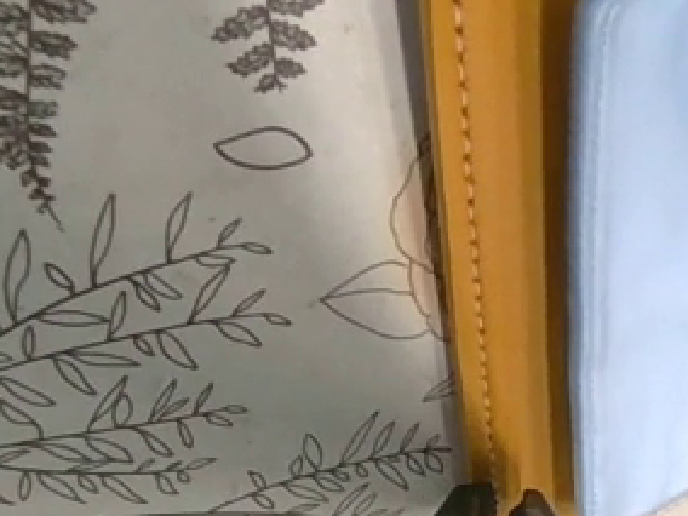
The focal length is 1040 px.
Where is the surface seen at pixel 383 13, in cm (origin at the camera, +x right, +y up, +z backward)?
(0.4, 2.2, -9.9)

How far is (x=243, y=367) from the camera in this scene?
0.12 metres

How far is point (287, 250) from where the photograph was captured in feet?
0.36

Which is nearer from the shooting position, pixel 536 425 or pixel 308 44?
pixel 308 44

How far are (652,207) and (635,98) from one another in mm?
16

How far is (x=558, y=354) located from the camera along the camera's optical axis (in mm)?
130

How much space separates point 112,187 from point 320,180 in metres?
0.02

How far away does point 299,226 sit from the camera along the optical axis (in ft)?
0.36

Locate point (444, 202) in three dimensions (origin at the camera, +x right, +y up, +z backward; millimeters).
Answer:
(11, 6, -109)

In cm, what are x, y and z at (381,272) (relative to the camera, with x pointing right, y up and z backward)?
(0.5, -0.2, -11.8)

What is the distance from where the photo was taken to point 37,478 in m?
0.12

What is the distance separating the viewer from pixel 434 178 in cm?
11.0

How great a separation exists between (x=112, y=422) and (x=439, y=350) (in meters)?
0.04

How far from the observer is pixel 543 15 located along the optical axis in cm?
10.0

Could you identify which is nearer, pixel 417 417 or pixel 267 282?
pixel 267 282

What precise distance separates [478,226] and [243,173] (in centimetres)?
2.6

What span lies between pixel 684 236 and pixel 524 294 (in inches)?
0.80

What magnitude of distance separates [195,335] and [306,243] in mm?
15

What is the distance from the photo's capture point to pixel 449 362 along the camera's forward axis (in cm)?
13.1

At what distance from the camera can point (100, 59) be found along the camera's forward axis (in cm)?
9.2

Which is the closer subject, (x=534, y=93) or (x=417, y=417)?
(x=534, y=93)
